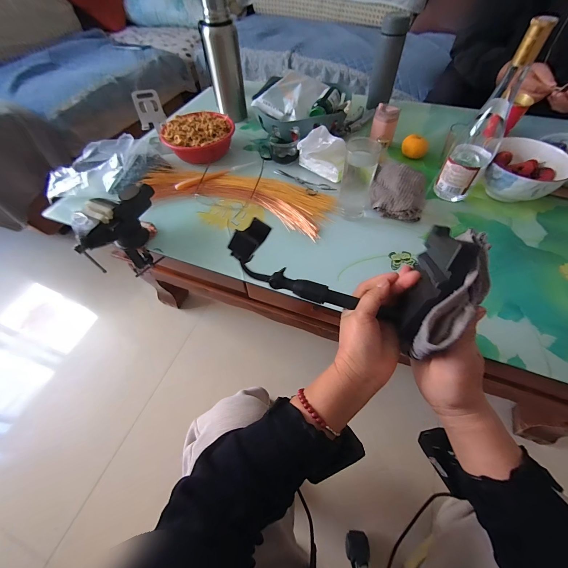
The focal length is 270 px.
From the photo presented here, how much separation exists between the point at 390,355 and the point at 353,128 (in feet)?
2.164

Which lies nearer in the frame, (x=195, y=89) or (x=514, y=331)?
(x=514, y=331)

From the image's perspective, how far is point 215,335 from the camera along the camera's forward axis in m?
0.863

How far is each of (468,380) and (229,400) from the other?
0.288 metres

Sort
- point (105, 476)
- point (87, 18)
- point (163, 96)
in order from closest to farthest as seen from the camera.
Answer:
point (105, 476)
point (163, 96)
point (87, 18)

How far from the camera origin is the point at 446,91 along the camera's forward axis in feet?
3.123

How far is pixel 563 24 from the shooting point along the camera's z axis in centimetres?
71.2

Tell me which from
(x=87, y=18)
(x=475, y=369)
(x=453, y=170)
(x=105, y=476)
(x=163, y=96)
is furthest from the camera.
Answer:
(x=87, y=18)

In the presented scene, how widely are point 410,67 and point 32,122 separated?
4.686 feet

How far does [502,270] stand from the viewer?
0.440 meters

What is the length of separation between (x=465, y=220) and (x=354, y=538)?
721 mm

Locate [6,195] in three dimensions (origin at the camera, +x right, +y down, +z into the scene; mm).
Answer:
(-905, -288, 868)

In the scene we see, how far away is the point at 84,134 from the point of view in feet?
3.348

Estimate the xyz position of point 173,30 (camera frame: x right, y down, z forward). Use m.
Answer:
(-0.601, -1.379, 1.444)

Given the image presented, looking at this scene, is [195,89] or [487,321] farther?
[195,89]

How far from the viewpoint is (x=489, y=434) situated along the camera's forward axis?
25.0cm

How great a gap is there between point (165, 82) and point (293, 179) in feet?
3.656

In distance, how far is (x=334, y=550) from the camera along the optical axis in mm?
623

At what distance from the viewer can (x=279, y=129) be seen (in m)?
0.660

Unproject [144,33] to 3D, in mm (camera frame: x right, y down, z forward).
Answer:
(-741, -1334, 1413)

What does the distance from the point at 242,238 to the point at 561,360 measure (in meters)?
0.467

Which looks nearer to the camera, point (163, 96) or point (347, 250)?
point (347, 250)

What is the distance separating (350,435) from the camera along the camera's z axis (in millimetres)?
316
